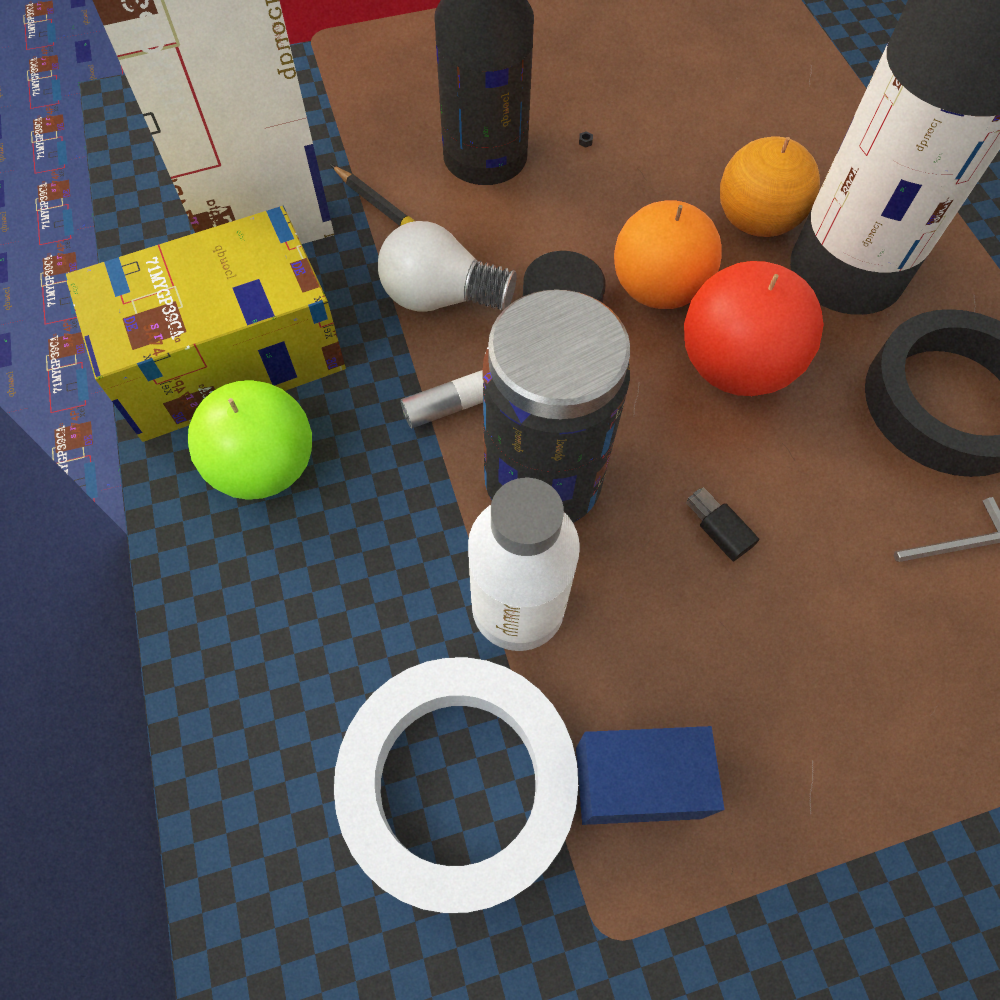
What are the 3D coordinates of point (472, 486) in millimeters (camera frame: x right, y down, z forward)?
(-16, -8, 477)

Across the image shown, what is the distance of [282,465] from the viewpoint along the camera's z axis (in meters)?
0.436

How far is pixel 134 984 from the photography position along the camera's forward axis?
887 millimetres

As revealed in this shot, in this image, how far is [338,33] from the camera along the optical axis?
2.138 feet

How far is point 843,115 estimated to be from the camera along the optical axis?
61.6cm

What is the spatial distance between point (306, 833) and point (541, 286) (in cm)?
33.8

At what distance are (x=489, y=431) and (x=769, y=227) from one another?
0.865ft

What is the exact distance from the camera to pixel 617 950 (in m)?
0.375

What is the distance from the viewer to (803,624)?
17.43 inches

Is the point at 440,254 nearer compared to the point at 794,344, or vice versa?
the point at 794,344

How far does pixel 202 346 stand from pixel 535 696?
25.4 centimetres

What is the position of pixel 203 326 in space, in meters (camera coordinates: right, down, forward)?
(-0.159, -0.093, 0.444)

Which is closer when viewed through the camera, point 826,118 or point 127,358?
point 127,358

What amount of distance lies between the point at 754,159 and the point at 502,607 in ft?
1.113

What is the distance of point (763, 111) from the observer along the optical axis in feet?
2.025

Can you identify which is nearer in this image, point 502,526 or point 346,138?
point 502,526

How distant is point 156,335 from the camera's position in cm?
44.1

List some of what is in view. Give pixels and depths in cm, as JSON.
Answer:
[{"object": "jar", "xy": [554, 394], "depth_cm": 35.0}, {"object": "block", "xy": [648, 775], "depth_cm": 36.6}]
